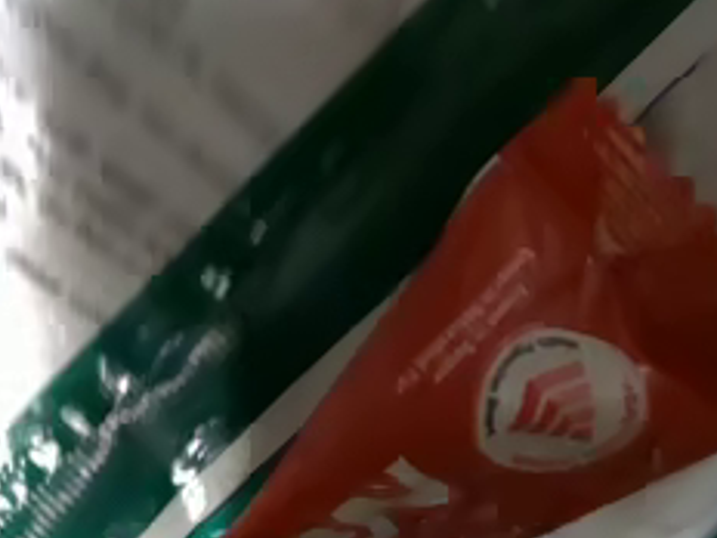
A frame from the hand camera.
| more remote of the red packet at [570, 400] and the surface at [659, 536] | the surface at [659, 536] |
| distance from camera to the surface at [706, 307] | 110 millimetres |
| the surface at [319, 140] depth estimate | 111 millimetres |
| the surface at [103, 459] distance to camera | 116 millimetres |
